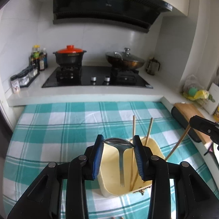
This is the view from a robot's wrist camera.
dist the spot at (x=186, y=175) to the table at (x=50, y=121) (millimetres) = 492
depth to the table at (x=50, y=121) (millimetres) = 419
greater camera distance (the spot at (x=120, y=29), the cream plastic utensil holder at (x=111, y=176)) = spot at (x=120, y=29)
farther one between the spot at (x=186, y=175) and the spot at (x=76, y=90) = spot at (x=76, y=90)
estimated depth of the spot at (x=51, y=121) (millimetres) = 419
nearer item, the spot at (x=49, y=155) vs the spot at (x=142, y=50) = spot at (x=49, y=155)
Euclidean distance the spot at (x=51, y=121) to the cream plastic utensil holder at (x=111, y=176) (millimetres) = 343
